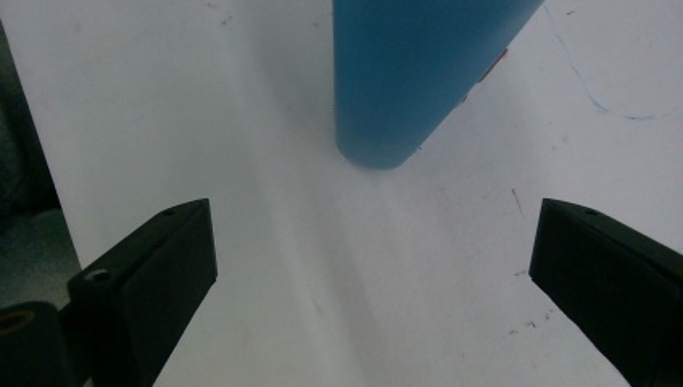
closer one? point (116, 57) / point (171, 289)
Reply in plain English. Between point (171, 289) and point (116, 57), the nearer to the camera turns out to be point (171, 289).
how far away is point (577, 179) from the camera in this shot
Reply in plain English. The scene depth at point (577, 179) is 19.4 centimeters.
What's the distance from my viewpoint to point (609, 197)? Reply in plain English. The camera sees point (609, 197) at a depth of 19.3 centimeters.
I need the actual distance from point (339, 255) to point (609, 197), not the on-screen one. Reply in plain English. As the crow flies, point (339, 255) to point (609, 197) is 15.4 centimeters.
Estimate, in the real 3D scene, the distance from point (171, 289) to point (150, 110). Reply in plain English. The direct distance between point (171, 289) and point (150, 110) works out to 15.6 centimeters.
What's the camera's distance to point (339, 255)? Reply in plain English. The picture puts point (339, 255) at a depth of 19.0 centimeters.
Measure point (116, 57) to point (577, 179), straight line. Reply in plain English. From point (116, 57) to point (577, 179) it is 27.0 centimeters.
Point (155, 141): less than 10 centimeters from camera? Return a boolean. false
